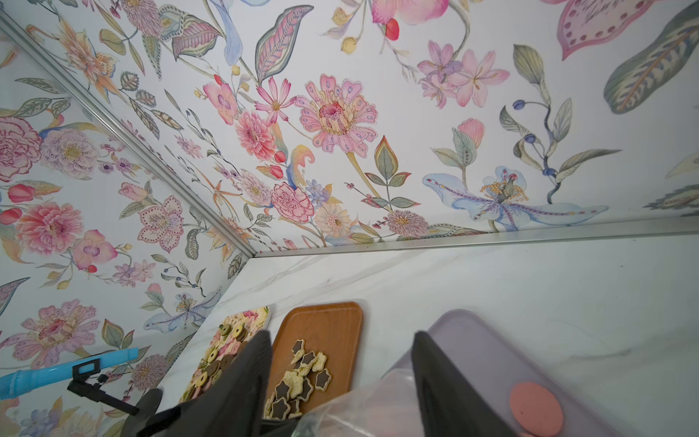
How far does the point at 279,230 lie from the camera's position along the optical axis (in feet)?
2.54

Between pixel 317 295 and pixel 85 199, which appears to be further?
pixel 85 199

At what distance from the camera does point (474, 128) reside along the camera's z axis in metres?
0.34

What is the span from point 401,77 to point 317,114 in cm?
16.1

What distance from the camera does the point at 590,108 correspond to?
277 mm

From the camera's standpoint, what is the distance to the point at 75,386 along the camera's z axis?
57.0 centimetres

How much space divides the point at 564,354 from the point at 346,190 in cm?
40.1

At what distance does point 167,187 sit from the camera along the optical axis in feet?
2.77

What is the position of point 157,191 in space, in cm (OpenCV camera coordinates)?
(-62.0, -5.6, 82.5)

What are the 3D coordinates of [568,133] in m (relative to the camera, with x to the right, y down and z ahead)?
(0.281, -0.087, 0.301)

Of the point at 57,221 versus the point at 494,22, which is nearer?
the point at 494,22

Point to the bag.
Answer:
(359,413)

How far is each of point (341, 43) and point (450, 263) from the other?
1.219 ft

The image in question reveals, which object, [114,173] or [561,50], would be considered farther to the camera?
[114,173]

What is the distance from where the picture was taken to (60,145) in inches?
26.51

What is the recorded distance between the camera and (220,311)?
81.3 centimetres

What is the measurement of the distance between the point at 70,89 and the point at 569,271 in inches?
46.20

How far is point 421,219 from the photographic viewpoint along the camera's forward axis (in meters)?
0.50
